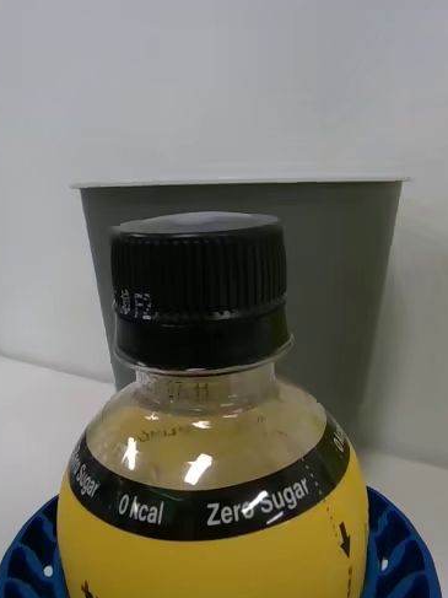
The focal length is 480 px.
From the camera, how far is point [289, 42]? A rough figure will do.
The camera is 38cm from point [289, 42].
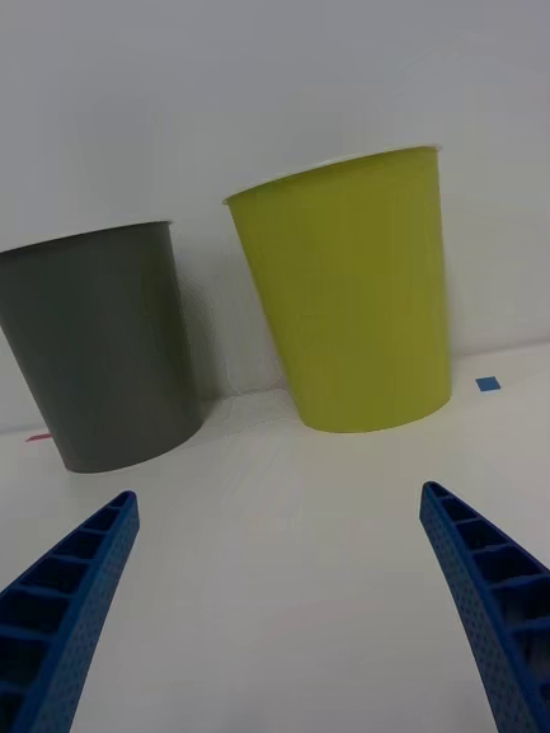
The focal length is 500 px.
From the camera, how far is point [266, 585]? A rough figure will do.
The camera is 29cm from point [266, 585].
